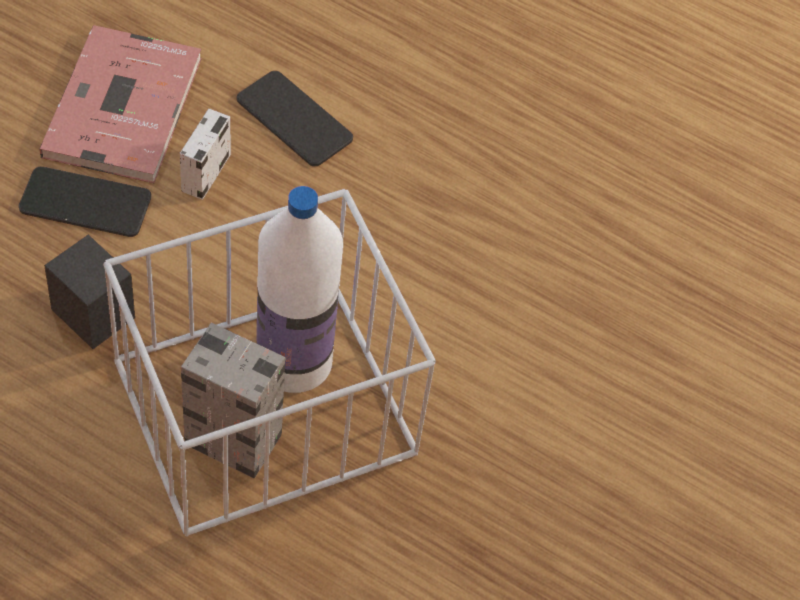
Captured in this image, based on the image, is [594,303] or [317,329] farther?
[594,303]

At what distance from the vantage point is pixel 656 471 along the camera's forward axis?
1.921m

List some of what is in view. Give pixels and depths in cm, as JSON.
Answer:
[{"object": "box", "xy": [232, 396], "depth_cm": 174.9}]

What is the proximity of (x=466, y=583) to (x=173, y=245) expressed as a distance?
18.83 inches

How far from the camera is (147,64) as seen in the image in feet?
7.108

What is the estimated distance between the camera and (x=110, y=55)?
7.119ft

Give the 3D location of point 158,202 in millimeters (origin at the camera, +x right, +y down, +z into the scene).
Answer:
(-294, -119, 2072)

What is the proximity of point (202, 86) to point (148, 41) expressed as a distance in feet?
0.304

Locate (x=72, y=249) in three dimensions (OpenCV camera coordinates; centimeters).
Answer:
(-36.8, -5.7, 191.2)

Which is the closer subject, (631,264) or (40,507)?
(40,507)

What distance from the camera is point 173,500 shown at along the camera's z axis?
1843mm

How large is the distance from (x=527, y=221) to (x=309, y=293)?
424mm

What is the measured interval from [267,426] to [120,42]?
70.1 centimetres

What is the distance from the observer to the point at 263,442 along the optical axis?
184.1 cm

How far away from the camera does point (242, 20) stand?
2.247 m

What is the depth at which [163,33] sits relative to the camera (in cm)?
222.3

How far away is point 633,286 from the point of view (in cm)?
206.0
